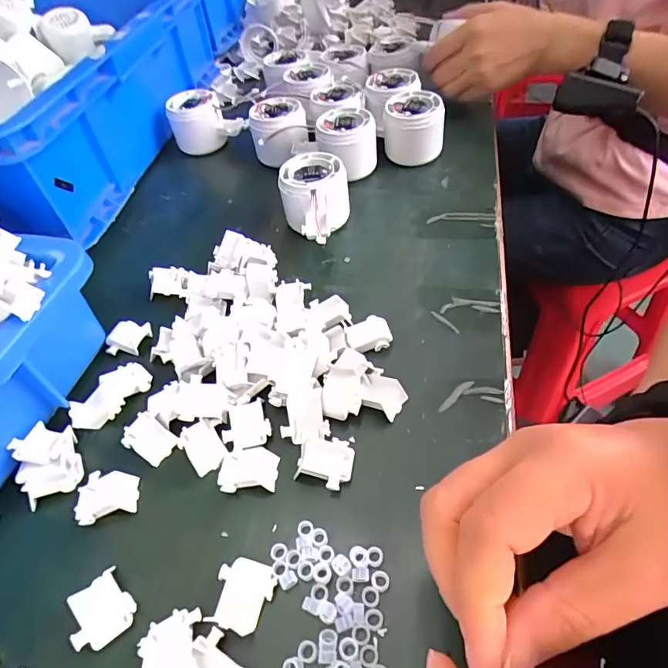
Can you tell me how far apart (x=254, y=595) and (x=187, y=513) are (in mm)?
63

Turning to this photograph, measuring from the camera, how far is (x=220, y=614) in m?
0.228

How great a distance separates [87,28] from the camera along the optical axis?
58.5 centimetres

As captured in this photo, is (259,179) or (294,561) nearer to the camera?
(294,561)

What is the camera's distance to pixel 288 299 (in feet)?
1.171

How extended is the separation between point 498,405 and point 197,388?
0.189 metres

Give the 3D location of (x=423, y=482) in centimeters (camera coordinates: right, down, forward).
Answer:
(5.0, 8.4, 26.4)

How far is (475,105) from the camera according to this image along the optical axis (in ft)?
1.718

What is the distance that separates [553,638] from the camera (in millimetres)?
153

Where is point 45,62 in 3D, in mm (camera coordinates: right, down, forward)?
(-363, -342, 586)

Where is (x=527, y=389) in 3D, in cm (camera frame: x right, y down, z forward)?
(41.2, 11.8, 99.4)

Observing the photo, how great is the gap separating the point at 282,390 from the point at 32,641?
0.177m

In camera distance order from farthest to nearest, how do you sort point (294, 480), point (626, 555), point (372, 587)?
point (294, 480), point (372, 587), point (626, 555)

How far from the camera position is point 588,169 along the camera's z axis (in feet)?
2.100

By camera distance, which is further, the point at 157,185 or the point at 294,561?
the point at 157,185

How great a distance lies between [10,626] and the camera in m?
0.236

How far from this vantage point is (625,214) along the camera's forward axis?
629mm

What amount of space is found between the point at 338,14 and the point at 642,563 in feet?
2.549

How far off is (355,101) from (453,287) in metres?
0.233

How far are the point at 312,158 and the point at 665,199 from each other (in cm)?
50.6

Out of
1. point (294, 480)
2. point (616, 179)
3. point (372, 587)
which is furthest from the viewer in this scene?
point (616, 179)

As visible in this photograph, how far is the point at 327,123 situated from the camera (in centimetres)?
45.0

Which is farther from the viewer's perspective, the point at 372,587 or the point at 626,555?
the point at 372,587
